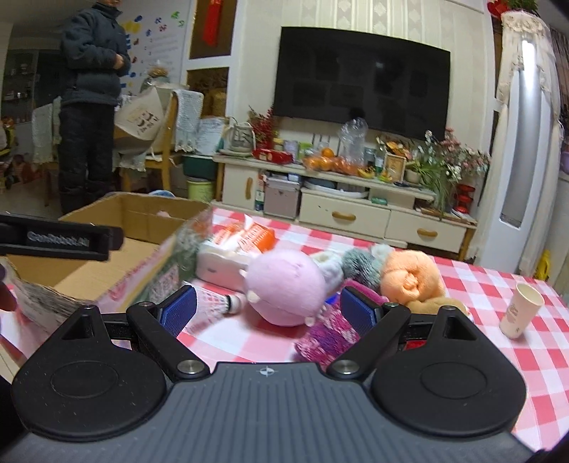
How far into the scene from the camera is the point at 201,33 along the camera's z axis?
161.7 cm

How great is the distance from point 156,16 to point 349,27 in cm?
172.8

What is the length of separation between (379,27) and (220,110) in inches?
50.37

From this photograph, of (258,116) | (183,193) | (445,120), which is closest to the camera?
(445,120)

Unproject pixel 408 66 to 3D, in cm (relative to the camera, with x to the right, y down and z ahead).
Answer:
(84.6, -96.3, 123.3)

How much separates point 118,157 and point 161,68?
765 millimetres

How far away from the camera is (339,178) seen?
1370 millimetres

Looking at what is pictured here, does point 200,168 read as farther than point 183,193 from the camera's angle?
No

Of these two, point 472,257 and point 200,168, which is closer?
point 472,257

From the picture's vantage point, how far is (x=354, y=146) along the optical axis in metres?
1.344

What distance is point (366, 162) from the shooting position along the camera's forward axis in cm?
146.0

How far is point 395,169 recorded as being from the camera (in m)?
1.356

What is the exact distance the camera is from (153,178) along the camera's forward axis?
6.613ft

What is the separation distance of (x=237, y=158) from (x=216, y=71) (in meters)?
0.775

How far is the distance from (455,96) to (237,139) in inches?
57.81

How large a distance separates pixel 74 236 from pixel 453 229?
1587mm

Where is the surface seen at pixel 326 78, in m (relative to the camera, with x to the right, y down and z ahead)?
(0.355, -0.907, 1.436)

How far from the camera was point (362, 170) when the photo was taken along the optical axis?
136.5 cm

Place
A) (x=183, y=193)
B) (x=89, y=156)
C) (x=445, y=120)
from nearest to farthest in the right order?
(x=89, y=156) < (x=445, y=120) < (x=183, y=193)

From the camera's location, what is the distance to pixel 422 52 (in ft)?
3.827

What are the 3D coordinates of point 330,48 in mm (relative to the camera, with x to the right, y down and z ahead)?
(382, -1107, 1362)

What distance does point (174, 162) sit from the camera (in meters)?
1.689

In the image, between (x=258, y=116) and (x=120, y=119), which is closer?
(x=120, y=119)
